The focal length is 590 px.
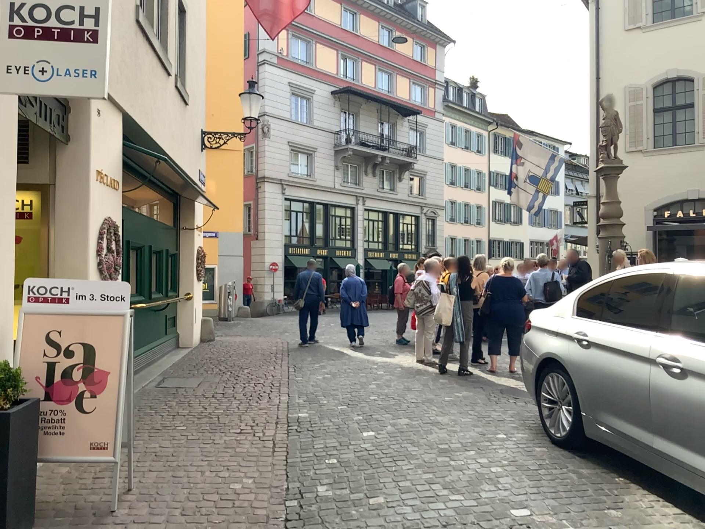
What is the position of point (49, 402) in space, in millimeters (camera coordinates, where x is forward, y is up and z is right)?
(3514, -822, -1777)

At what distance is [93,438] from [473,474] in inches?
96.5

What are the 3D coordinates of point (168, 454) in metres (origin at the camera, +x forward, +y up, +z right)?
(4.39, -1.42, -1.33)

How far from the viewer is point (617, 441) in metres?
3.85

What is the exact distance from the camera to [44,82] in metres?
3.33

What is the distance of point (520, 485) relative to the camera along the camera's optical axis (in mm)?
3777

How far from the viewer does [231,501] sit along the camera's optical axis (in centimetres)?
366

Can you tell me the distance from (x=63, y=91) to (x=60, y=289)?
1209mm

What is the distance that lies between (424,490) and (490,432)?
1431 millimetres

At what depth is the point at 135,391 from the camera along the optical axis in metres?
3.81

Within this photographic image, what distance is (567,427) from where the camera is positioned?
4.45 metres

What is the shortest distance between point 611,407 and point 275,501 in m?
2.26

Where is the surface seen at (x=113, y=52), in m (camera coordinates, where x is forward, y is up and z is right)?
(3.40, 1.23, -1.35)

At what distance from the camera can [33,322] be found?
3.58 m

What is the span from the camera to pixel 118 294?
372cm

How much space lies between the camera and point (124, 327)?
3.63 meters
